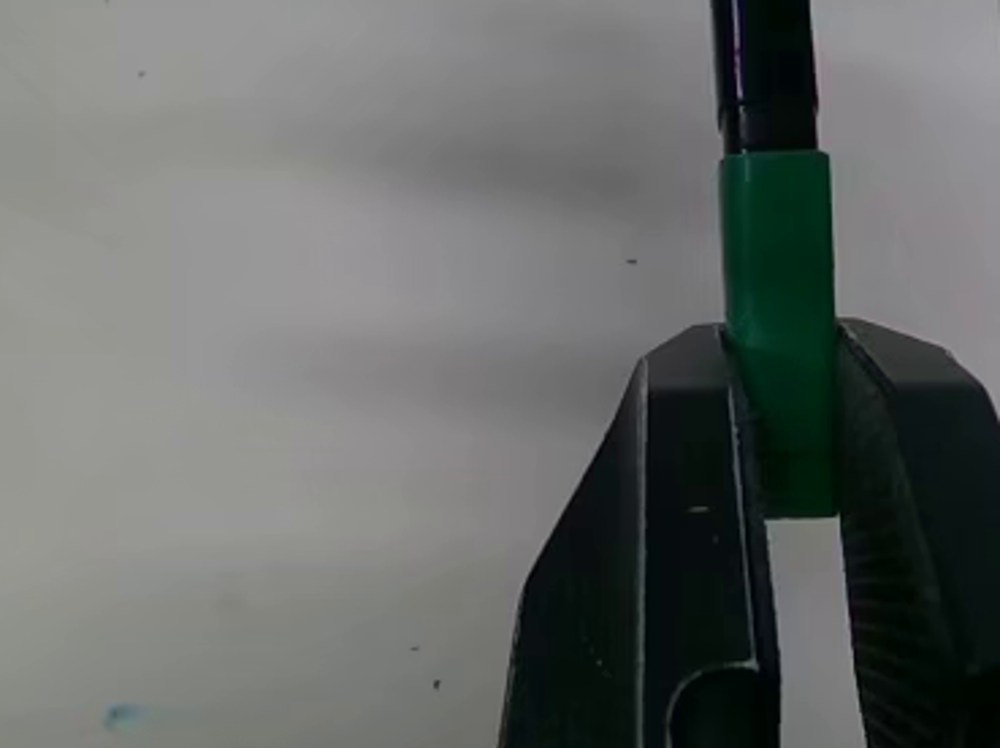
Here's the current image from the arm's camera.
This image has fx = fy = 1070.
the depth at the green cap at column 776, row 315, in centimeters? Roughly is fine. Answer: 9 cm
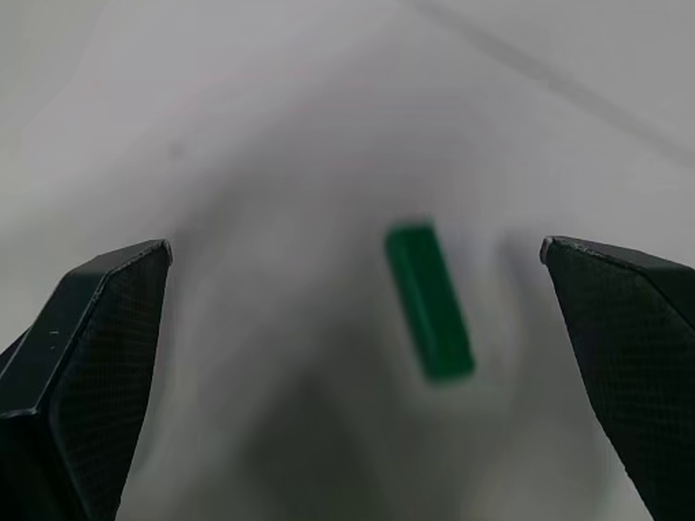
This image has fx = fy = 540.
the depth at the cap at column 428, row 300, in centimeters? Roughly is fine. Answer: 11 cm
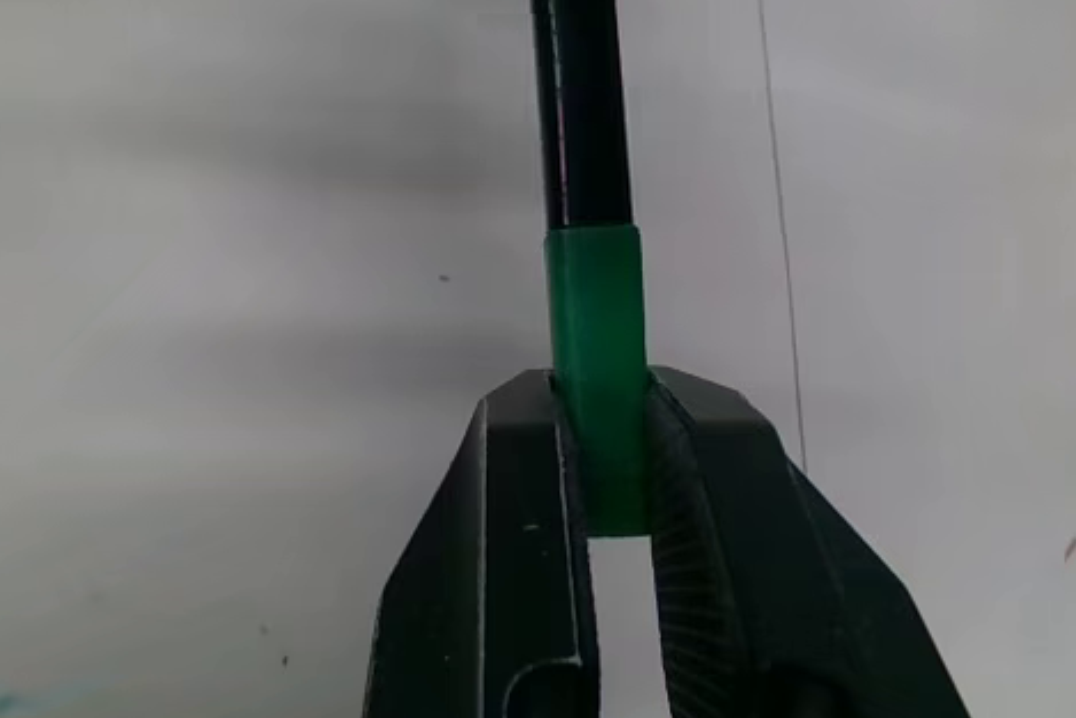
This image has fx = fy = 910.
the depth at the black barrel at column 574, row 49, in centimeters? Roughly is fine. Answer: 10 cm
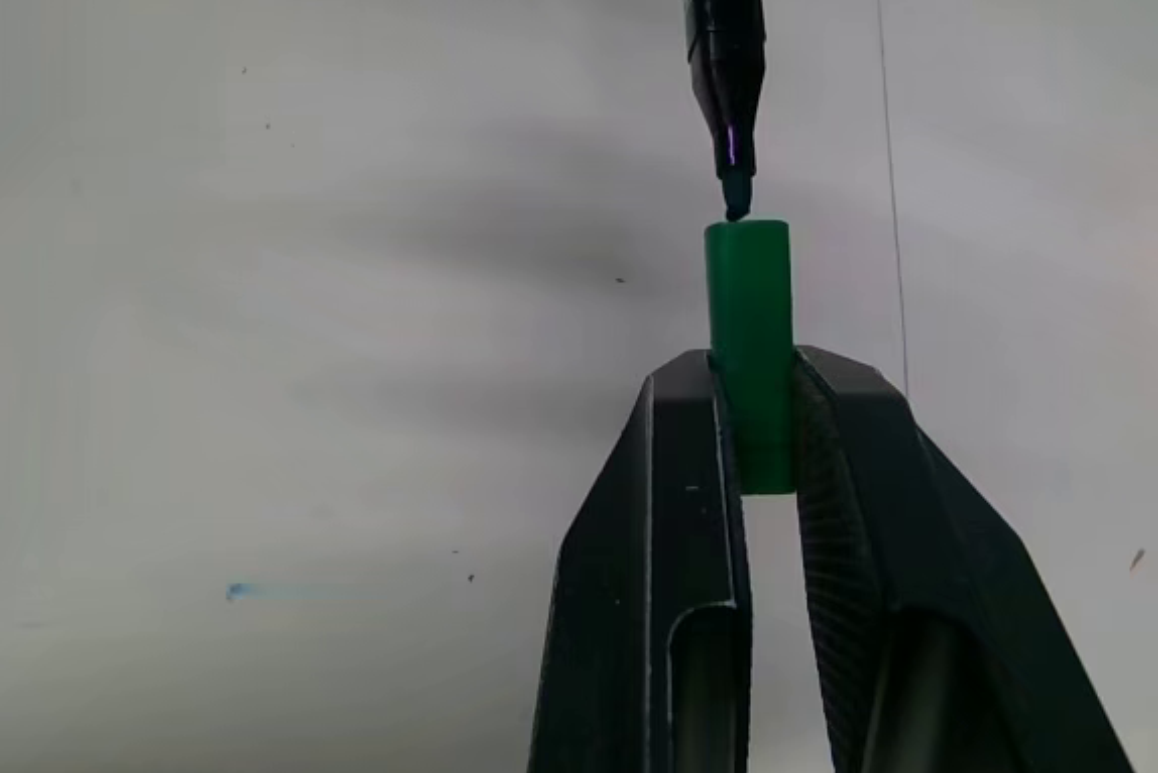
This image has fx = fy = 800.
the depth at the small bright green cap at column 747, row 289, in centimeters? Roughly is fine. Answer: 10 cm
